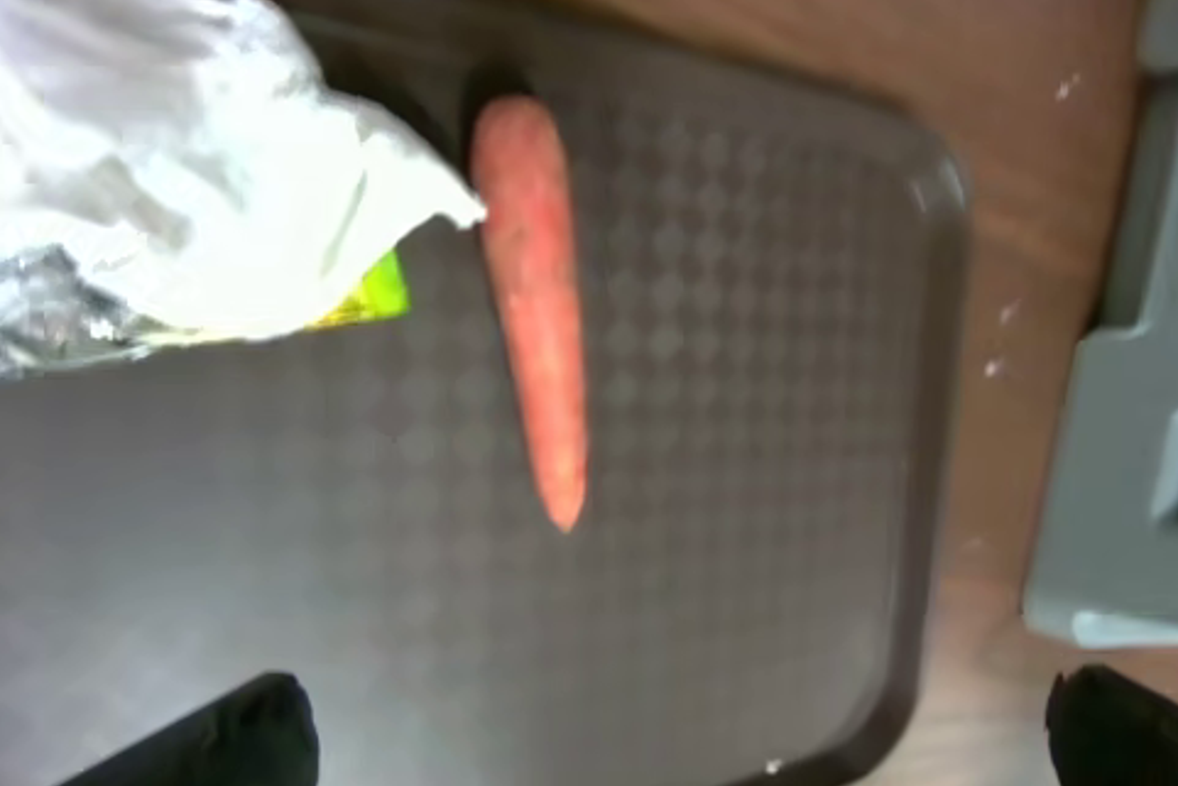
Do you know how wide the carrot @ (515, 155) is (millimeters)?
25 millimeters.

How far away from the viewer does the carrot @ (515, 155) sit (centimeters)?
22.1 centimeters.

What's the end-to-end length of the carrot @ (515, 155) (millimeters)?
135 millimeters.

